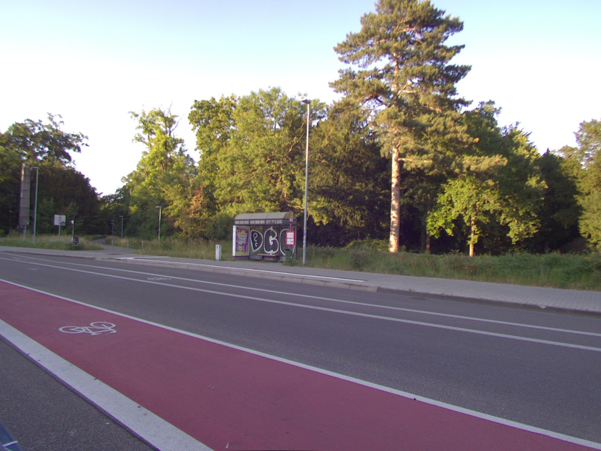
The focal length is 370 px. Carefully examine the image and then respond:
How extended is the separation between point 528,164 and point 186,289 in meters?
38.1

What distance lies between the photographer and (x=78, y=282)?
11.8 metres

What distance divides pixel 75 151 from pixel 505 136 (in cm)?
6716

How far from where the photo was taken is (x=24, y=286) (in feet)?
34.2

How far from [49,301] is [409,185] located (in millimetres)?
45873

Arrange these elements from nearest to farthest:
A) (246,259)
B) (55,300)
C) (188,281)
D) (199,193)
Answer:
(55,300) → (188,281) → (246,259) → (199,193)

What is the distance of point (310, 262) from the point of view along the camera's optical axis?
67.7 ft

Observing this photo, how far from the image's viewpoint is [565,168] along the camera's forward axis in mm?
41736

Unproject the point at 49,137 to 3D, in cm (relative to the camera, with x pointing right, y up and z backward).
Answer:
(-4240, 1443, -6071)

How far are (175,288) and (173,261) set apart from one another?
42.3 ft

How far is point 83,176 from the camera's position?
60520 mm

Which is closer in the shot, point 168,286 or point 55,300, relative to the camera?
point 55,300

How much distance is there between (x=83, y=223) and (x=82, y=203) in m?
3.24

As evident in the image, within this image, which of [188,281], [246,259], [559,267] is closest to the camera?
[188,281]

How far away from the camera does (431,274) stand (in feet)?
52.5

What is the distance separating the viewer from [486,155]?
3941 cm

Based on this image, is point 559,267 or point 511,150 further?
point 511,150

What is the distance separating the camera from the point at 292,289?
1204 cm

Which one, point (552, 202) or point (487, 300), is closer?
point (487, 300)

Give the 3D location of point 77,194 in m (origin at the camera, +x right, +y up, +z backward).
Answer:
(-35.66, 4.77, -57.72)

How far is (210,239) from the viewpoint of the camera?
36.4 metres

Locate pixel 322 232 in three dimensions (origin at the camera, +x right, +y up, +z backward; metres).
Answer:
(2.59, -0.89, -46.25)

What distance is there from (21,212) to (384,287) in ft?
201
